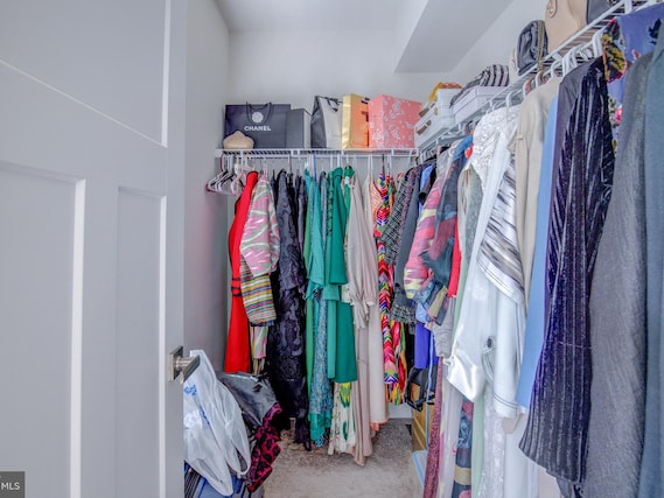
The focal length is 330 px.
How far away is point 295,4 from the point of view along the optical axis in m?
1.90

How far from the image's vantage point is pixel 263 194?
1657 mm

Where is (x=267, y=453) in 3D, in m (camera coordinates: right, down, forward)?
(-0.27, 0.85, 1.35)

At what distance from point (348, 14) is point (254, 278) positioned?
1707 mm

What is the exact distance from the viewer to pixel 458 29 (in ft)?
5.53

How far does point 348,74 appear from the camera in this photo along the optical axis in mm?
2183

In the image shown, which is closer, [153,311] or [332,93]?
[153,311]

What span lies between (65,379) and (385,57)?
2.39 m

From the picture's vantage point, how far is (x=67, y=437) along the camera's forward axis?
0.45 meters

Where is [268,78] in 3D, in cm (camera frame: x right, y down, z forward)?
(-42, -113, 215)

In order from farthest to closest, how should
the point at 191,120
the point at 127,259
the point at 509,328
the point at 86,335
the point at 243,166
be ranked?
the point at 243,166
the point at 191,120
the point at 509,328
the point at 127,259
the point at 86,335

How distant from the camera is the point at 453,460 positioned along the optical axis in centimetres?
102

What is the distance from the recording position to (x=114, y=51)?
55 cm

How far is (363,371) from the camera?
175 centimetres

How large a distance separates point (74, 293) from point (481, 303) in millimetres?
811

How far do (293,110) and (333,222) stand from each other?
77 centimetres

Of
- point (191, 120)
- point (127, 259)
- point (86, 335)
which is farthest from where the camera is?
point (191, 120)

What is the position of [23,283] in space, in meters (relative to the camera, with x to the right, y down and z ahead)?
(-0.38, 0.04, 0.39)

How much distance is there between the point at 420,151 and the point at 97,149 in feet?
5.39

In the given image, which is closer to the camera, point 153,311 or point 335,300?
point 153,311

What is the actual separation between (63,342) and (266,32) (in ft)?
7.61

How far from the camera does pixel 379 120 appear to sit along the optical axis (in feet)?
6.10
